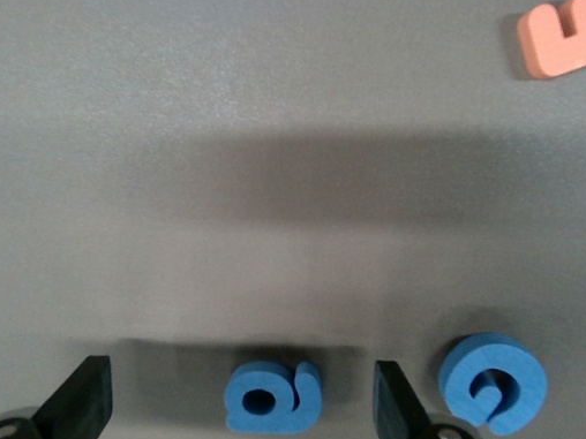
Question: What's the planar correction from the current tool axis to the blue letter near (272, 398)? Measure in centimetres. No need to be exact. Format: JSON Use signs: + is left and down.
Answer: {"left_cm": -1, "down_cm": 0}

